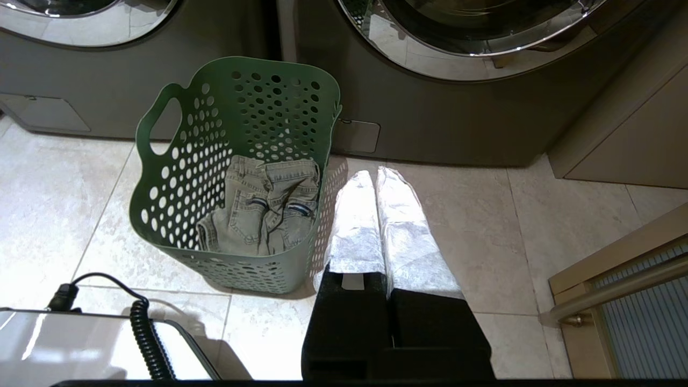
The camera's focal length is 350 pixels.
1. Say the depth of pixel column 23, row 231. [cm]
76.5 cm.
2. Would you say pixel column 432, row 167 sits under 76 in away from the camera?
Yep.
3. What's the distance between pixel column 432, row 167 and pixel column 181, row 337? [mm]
724 mm.
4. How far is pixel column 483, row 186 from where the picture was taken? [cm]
92.7 cm.
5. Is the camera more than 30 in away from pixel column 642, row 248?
Nope.
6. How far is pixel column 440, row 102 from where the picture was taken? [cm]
71.8 cm.
